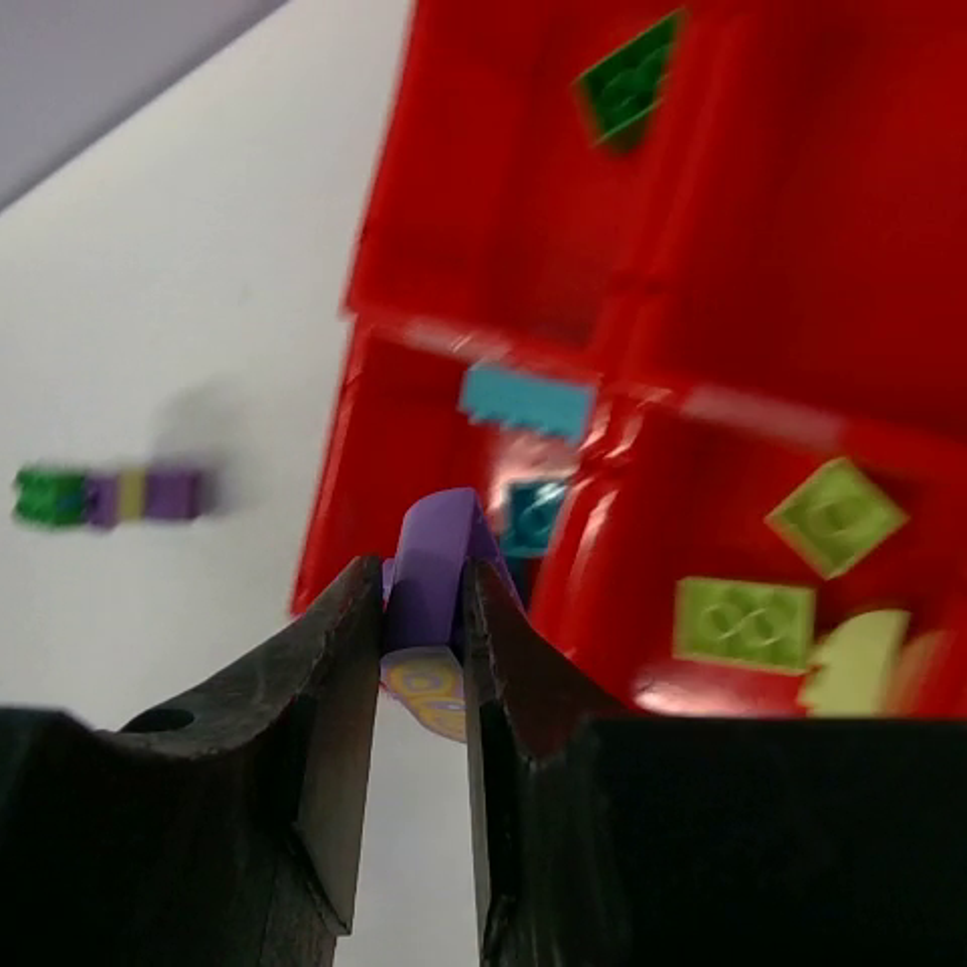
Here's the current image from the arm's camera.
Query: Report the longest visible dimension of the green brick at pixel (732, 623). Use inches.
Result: ~1.9 in.
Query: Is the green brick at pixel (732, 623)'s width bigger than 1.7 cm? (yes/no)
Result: Yes.
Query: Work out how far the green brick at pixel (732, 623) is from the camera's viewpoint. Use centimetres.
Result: ~30.1 cm.
